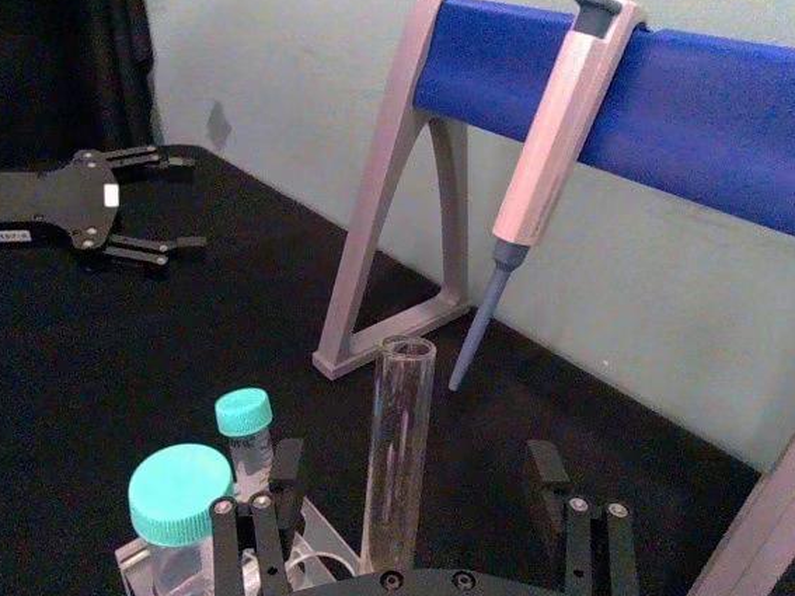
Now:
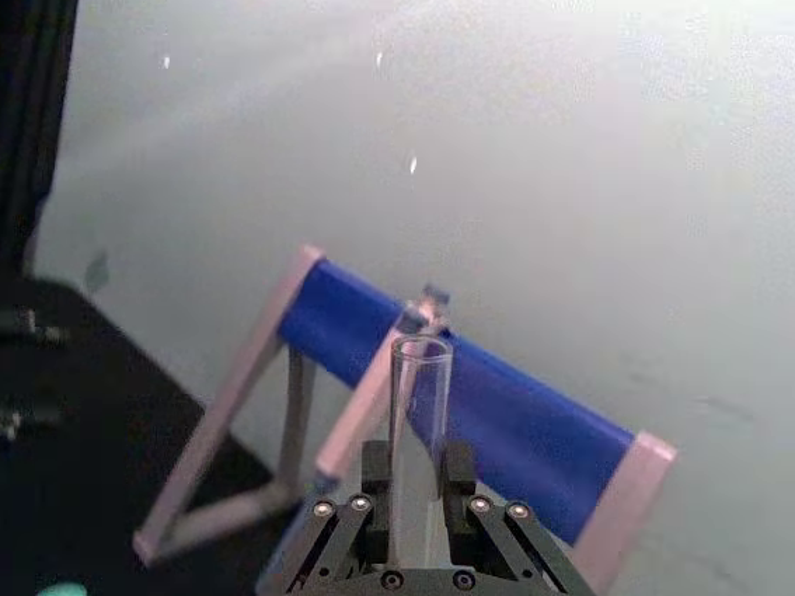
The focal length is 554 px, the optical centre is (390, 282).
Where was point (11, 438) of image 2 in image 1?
[162, 263]
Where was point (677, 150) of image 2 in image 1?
out of view
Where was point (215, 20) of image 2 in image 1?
out of view
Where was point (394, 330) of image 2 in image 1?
[570, 34]
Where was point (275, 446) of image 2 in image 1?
[436, 254]
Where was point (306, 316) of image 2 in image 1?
[444, 74]
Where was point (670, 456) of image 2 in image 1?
out of view
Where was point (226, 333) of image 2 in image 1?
[357, 149]
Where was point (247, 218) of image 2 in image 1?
[350, 7]
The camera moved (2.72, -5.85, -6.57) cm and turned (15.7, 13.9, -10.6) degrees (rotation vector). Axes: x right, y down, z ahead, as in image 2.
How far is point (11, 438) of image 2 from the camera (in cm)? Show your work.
Match in image 1: (162, 263)
Lens distortion: small
Corrected for the turn = (162, 263) rotated by (-15.7, -13.9, 10.6) degrees = (-29, 362)
Shift in y = 362 - 438 = -76 px
Pixels from centre = 362 - 282 = 80 px
Depth = (focal length * move down - pixels from centre * move ahead) / shift = (554 * (-5.85) - 80 * (-6.57)) / (-76) = (-3240.9 - (-525.6)) / (-76) = -2715.3 / (-76) = 35.7 cm
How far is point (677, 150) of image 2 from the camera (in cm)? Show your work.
Match in image 1: out of view, so can't triangulate
Depth: about 38.4 cm
